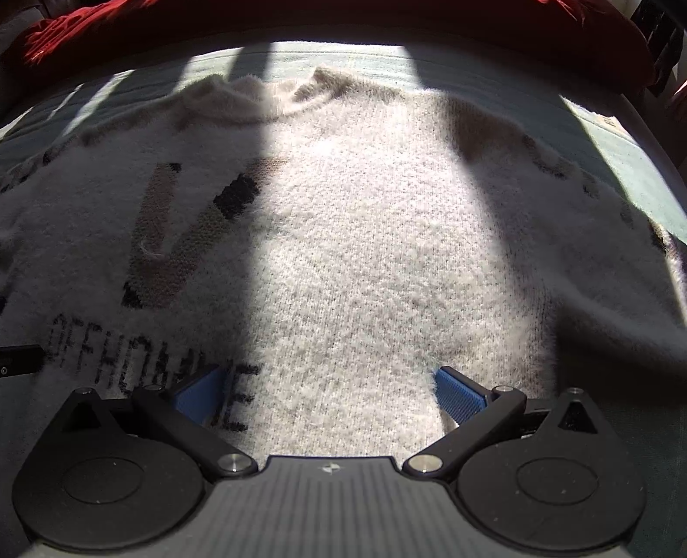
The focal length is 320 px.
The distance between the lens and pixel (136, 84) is 356 mm.
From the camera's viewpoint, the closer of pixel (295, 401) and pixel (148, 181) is pixel (295, 401).
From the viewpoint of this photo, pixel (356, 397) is 133 mm away.
